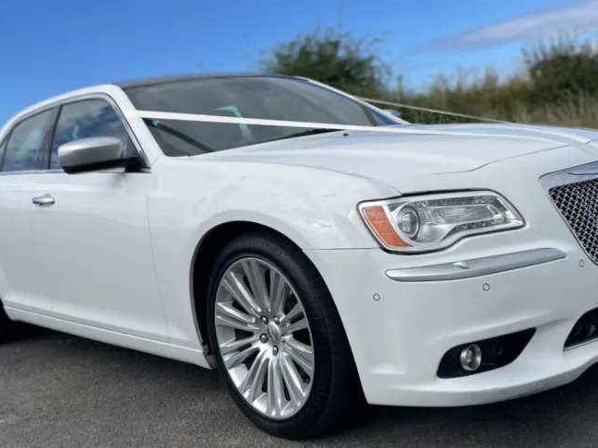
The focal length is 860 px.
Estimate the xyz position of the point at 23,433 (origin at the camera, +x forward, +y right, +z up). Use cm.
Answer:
(397, -125, -95)

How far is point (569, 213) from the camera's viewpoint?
315 centimetres

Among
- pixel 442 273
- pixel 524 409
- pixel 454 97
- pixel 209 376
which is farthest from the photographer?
pixel 454 97

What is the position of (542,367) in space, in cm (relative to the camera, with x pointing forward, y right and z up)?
(299, 85, -50)

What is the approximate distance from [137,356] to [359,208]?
2.54m

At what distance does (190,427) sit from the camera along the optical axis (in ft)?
12.3

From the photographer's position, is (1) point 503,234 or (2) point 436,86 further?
(2) point 436,86

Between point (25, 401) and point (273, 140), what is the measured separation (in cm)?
187

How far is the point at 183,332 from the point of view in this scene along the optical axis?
12.5ft

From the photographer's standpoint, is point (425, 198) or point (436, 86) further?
point (436, 86)

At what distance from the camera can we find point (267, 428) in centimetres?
349

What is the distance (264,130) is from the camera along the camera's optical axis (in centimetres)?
428

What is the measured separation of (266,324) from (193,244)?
46cm

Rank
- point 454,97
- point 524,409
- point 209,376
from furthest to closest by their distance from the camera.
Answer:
point 454,97
point 209,376
point 524,409

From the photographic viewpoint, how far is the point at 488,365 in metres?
3.02

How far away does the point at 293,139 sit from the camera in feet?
13.5

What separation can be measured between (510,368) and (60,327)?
274 cm

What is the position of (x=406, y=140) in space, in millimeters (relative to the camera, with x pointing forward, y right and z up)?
(3614, 454, 353)

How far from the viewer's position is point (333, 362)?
10.2 feet

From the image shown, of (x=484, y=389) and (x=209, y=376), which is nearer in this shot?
(x=484, y=389)

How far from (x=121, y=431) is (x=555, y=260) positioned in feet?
6.67

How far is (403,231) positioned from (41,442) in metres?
1.95

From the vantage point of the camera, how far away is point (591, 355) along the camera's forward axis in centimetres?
306
